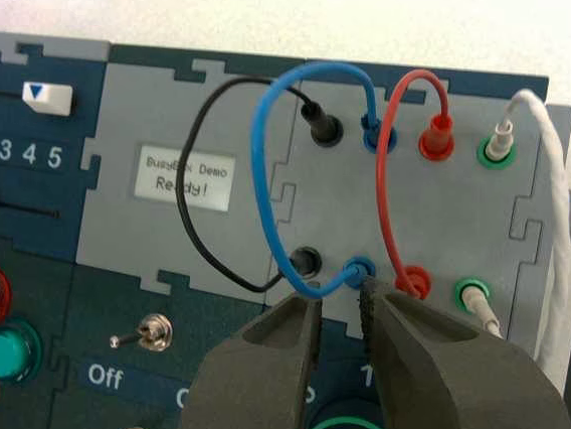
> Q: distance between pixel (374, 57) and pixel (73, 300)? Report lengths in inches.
8.5in.
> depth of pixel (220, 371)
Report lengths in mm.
77mm.
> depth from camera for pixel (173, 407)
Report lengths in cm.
19.7cm.
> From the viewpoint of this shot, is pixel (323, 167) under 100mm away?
No.
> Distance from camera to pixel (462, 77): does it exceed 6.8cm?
Yes.
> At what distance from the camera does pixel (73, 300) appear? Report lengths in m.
0.213m.
